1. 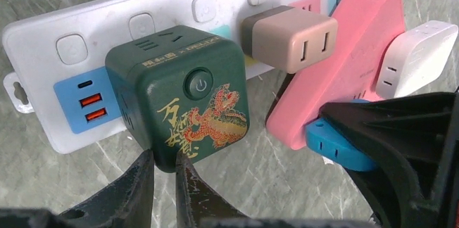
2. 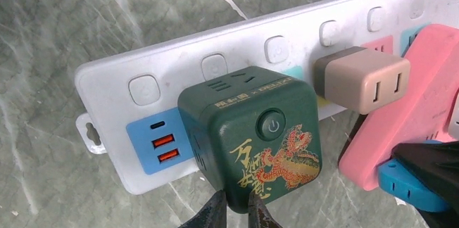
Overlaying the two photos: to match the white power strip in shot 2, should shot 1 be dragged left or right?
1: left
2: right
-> 2
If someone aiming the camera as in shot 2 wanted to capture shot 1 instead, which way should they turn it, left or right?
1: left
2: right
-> 2
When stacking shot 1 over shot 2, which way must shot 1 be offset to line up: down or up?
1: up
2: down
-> 2
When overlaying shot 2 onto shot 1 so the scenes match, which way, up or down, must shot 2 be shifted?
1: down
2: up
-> 2
